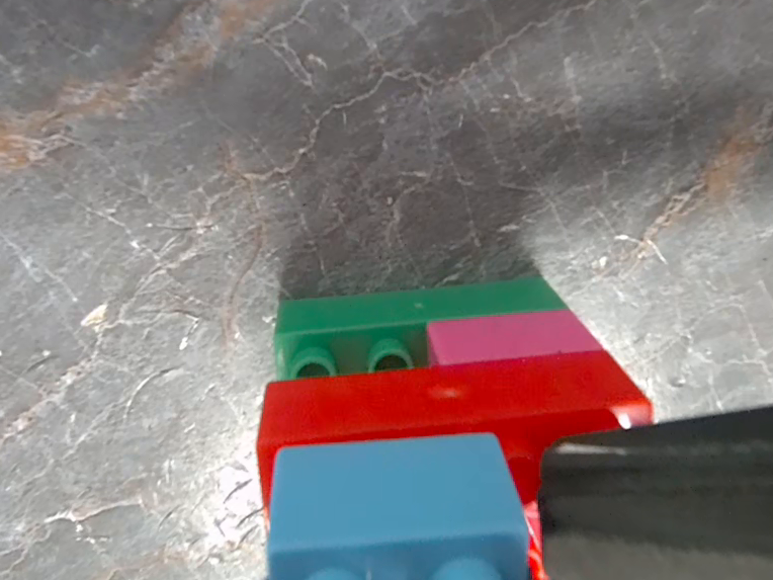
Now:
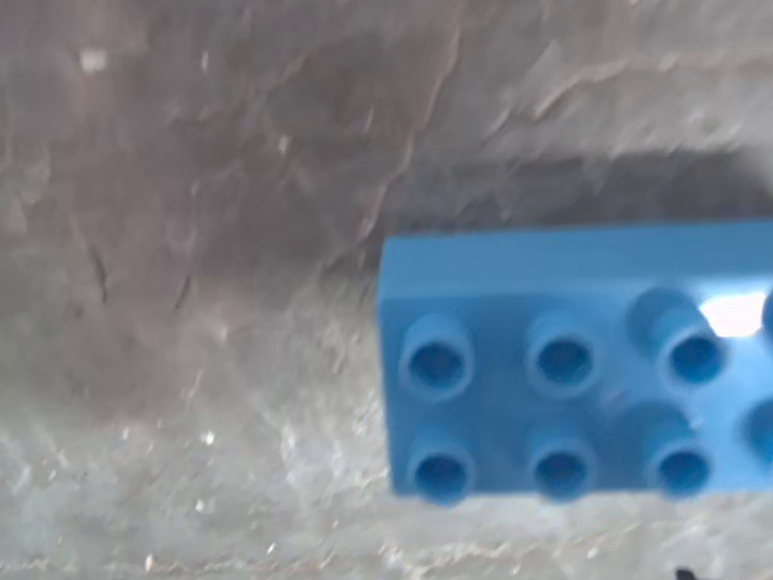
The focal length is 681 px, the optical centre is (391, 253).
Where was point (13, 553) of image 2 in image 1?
out of view
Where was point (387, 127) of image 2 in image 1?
out of view
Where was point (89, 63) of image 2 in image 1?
out of view
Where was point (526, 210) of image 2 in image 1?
out of view
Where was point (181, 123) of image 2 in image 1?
out of view
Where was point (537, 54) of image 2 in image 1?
out of view
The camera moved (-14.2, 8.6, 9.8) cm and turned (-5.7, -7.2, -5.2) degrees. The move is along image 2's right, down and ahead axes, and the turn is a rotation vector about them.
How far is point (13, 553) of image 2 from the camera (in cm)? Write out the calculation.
Match in image 1: out of view, so can't triangulate
Depth ≈ 13.3 cm
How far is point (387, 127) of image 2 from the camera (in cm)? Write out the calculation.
Match in image 1: out of view, so can't triangulate
Depth ≈ 10.0 cm
